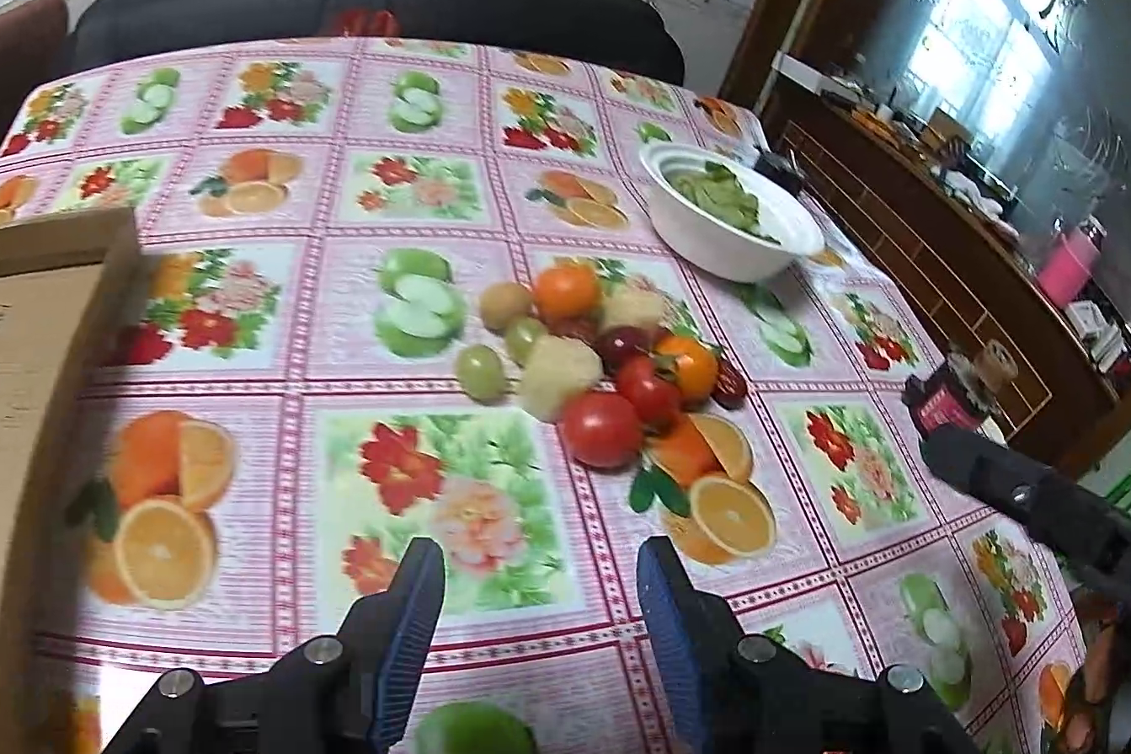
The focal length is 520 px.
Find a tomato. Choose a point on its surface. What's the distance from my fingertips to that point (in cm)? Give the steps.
Where the fingertips would meet: at (538, 552), depth: about 13.1 cm
Tomato: at (600, 425), depth: about 21.5 cm
Ahead = object depth - fingertip depth = 21.5 - 13.1 = 8.4 cm
Right of the fingertips: about 2.6 cm
Down from the fingertips: about -3.1 cm
Distance = sqrt(ahead^2 + right^2 + down^2) = sqrt(8.4^2 + 2.6^2 + (-3.1)^2) = 9.3 cm
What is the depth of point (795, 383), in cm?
30.9
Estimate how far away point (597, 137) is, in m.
0.446
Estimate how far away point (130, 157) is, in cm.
27.7
